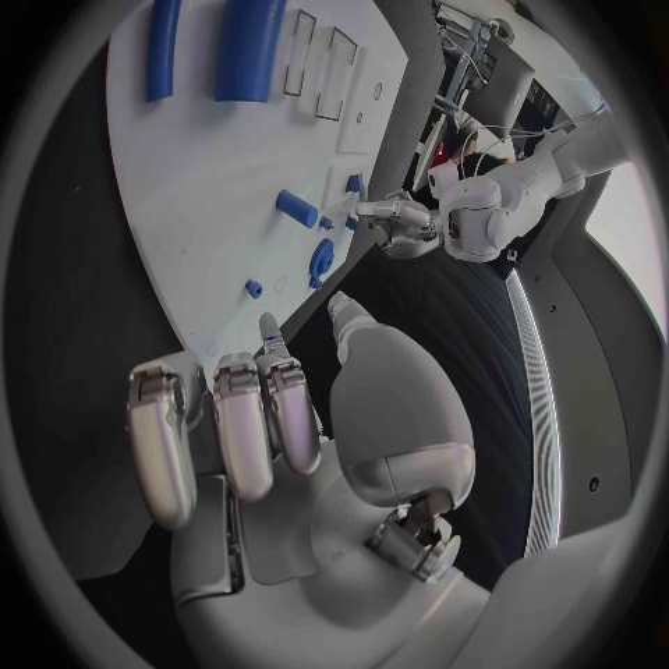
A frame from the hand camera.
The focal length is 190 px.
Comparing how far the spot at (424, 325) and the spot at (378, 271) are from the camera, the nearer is the spot at (424, 325).
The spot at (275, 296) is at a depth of 10.2 in.
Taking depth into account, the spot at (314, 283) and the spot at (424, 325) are 32.7 in apart.
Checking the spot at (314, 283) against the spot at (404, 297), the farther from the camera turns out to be the spot at (404, 297).
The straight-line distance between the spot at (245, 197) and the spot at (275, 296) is 5.7 in.
